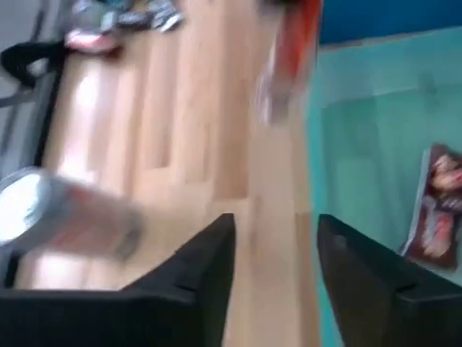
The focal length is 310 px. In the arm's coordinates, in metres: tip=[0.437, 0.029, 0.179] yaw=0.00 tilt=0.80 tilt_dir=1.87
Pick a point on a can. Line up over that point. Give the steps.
Can: at (51, 213)
Going straight down, the gripper lands at: (324, 277)
Error right in the image ≈ -0.182 m
Error up in the image ≈ 0.040 m
Image right, in the arm's axes = (cos(yaw), sin(yaw)) = (cos(0.00), sin(0.00)) = (1.000, 0.000)
Image up, in the arm's axes = (-sin(yaw), cos(yaw)) = (0.000, 1.000)
Move = error right · image right + error up · image up = -0.182 · (1.000, 0.000) + 0.040 · (0.000, 1.000) = (-0.182, 0.040) m
Target = tip + move = (0.437, 0.029) + (-0.182, 0.040) = (0.255, 0.069) m
Distance to move = √((-0.182)² + 0.040²) = 0.186 m
Lined up before moving (within 0.02 m)? 0.186 ≥ 0.02, so no
